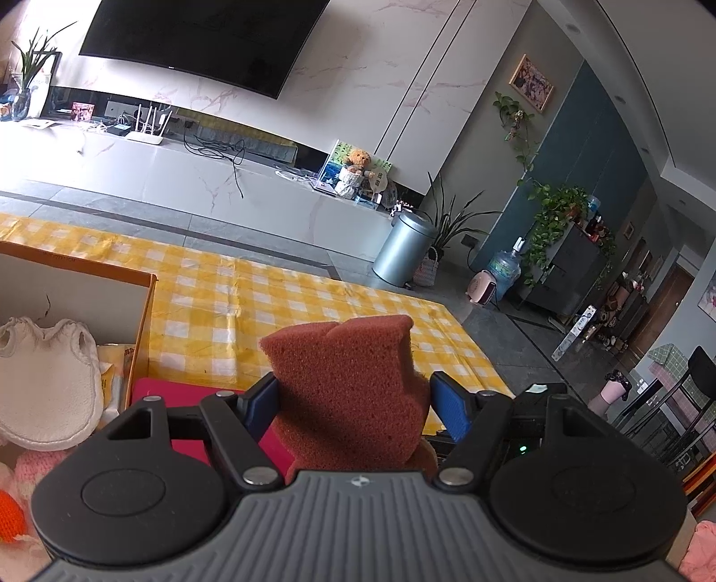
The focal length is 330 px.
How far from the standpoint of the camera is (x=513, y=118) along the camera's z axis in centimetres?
202.2

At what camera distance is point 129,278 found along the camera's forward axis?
0.833 feet

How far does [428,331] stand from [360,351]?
589 millimetres

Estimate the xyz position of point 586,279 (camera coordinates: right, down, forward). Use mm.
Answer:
(2397, -208, 2951)

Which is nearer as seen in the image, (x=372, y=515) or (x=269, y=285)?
(x=372, y=515)

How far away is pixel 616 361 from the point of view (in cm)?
350.2

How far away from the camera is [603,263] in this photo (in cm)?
293.4

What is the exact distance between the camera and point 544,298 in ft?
9.372

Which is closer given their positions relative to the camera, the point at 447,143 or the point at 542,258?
the point at 447,143

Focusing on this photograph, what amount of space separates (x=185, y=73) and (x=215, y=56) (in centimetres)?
20.6

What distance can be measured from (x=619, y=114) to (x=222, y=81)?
351.5cm

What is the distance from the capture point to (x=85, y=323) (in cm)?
25.5

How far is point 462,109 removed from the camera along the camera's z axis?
1881 mm

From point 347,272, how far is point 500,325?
47.65 inches

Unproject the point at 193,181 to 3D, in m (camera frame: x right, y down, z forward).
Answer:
(-0.817, -0.577, 1.432)

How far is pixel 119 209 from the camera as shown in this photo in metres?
1.238

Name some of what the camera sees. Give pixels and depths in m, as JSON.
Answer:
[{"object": "springy reddish-brown sponge", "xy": [349, 381], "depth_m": 0.122}]

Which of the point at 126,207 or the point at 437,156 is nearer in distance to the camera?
the point at 126,207
